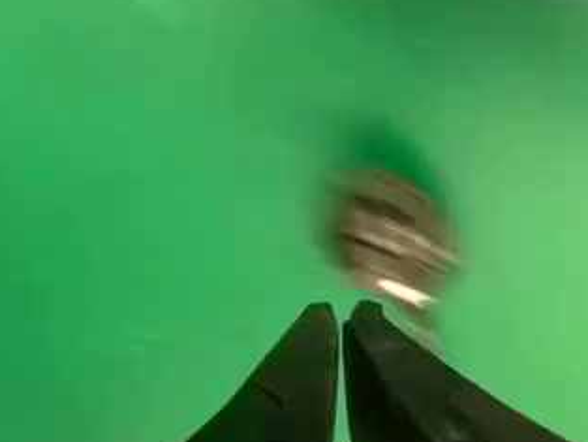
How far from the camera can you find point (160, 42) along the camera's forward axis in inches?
8.54

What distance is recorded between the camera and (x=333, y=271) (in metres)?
0.238

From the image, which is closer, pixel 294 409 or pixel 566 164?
pixel 294 409

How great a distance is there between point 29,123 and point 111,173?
0.127 ft

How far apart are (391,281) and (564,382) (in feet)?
0.268

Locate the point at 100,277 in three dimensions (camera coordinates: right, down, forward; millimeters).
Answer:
(-84, 25, 266)

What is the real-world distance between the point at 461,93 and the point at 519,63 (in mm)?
20

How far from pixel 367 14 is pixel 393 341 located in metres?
0.137

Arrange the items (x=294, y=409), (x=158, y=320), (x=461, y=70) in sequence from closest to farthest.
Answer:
(x=294, y=409), (x=461, y=70), (x=158, y=320)

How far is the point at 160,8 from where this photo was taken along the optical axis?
212mm

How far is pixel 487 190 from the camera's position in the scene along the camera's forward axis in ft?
0.691

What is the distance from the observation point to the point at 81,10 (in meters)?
0.219

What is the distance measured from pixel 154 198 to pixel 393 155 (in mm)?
96

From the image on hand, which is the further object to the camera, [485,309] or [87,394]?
[87,394]

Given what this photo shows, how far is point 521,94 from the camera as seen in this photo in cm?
19.6

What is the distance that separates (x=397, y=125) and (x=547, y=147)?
0.162 ft

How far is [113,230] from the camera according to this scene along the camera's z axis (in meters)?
0.254

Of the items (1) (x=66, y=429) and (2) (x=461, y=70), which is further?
(1) (x=66, y=429)

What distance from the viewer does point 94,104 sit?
0.232 metres

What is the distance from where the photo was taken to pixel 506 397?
0.242 meters

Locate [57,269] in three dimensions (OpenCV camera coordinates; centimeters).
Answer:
(-10.5, 2.2, 26.9)

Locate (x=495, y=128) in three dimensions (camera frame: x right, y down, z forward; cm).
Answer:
(6.6, -3.0, 20.2)

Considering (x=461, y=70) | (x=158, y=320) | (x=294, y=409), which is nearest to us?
(x=294, y=409)
